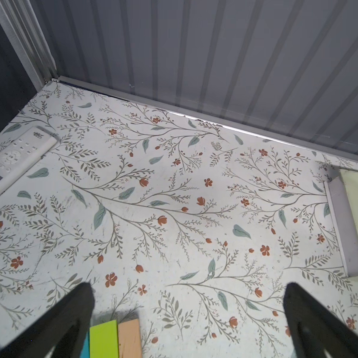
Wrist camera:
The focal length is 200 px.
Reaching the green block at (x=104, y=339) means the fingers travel 96 mm to the left, 172 mm down and 66 mm forward.
